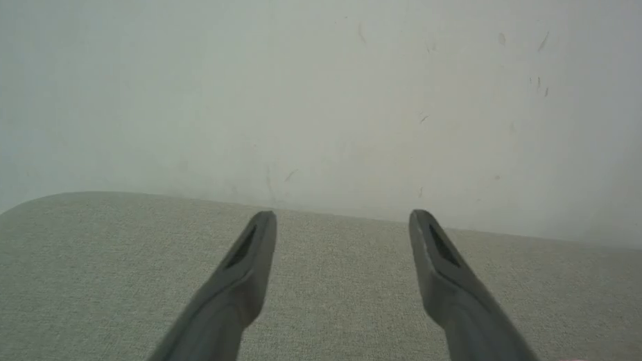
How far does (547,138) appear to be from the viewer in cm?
53.1

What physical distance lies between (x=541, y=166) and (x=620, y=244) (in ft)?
0.89

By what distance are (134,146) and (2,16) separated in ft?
0.82

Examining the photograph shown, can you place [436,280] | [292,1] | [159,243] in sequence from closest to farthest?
1. [436,280]
2. [159,243]
3. [292,1]

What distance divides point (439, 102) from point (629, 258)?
0.35 metres

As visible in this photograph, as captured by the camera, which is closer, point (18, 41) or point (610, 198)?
point (18, 41)

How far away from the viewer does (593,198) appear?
57.7 cm

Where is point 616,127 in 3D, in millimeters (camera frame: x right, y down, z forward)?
(489, -88, 514)

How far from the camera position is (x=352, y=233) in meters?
0.42

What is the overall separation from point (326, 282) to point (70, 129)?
1.669 ft

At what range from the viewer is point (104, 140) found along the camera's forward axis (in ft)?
1.92

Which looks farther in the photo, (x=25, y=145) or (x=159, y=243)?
(x=25, y=145)

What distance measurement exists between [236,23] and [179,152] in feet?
0.75

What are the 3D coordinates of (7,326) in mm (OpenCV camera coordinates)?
(-234, 110, 272)

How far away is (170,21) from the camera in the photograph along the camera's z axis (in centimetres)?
49.3

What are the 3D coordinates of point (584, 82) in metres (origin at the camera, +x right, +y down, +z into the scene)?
(0.407, -0.153, 0.486)

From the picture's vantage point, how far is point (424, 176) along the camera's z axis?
57.7 centimetres

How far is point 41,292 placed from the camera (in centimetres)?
30.5

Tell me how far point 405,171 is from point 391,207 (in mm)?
74

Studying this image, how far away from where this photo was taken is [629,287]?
0.37 metres

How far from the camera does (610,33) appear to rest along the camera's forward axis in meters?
0.45

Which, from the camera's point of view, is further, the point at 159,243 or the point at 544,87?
the point at 544,87

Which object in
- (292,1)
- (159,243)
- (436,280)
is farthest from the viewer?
(292,1)
